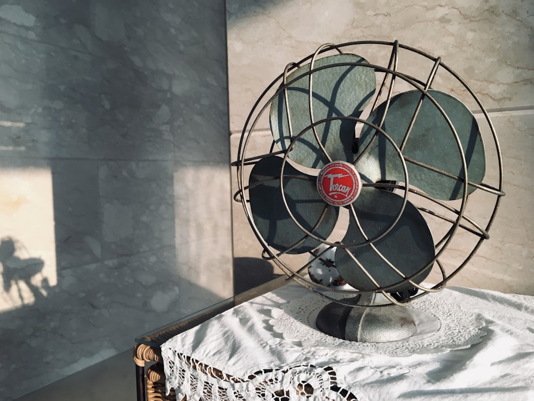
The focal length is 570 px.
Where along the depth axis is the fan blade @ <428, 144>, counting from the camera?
Looks like 723 mm.

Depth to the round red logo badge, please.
715 mm from the camera.

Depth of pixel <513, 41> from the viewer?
1068 mm from the camera.

